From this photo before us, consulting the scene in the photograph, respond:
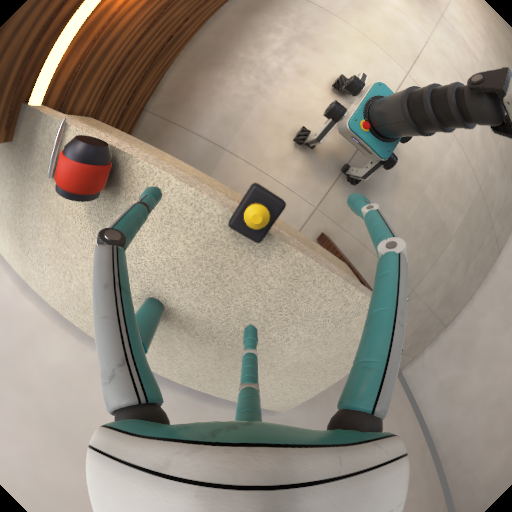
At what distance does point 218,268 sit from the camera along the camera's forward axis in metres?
0.414

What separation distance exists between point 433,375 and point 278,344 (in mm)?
2626

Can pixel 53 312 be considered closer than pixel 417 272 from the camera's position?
Yes

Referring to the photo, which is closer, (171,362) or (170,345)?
(170,345)

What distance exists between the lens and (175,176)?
34.4cm

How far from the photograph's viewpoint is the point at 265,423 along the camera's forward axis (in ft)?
0.089

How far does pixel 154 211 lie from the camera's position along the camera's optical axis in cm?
36.0

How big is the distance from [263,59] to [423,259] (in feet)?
5.843

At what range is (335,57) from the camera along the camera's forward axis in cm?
72.5

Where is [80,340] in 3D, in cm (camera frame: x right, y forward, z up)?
(-66.7, 53.8, -32.1)

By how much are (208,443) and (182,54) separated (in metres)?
1.420

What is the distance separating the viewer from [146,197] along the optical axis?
0.128 metres

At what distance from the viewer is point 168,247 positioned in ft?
1.291

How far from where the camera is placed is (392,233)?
0.087 m

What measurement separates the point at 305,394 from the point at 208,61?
1.666 metres

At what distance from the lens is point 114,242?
0.244 feet

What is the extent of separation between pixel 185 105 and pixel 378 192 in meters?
1.235

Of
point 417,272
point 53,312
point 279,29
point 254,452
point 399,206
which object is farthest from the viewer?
point 417,272

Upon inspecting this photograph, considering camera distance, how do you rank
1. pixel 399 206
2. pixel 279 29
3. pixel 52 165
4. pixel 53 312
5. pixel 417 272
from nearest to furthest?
pixel 52 165
pixel 53 312
pixel 279 29
pixel 399 206
pixel 417 272

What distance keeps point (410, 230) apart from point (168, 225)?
59.52 inches

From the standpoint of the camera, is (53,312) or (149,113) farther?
(149,113)

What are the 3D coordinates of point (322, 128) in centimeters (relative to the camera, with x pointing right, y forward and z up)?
(27.3, 70.7, 52.3)

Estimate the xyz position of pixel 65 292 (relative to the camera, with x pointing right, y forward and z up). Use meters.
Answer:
(-0.613, 0.458, -0.117)
